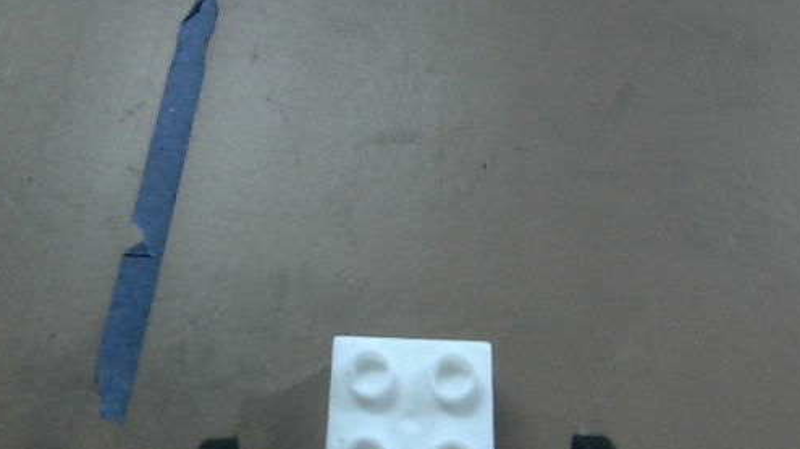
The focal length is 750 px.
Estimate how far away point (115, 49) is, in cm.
21.0
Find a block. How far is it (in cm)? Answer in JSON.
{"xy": [411, 432], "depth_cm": 14.1}
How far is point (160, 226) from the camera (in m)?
0.186
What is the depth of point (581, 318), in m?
0.169
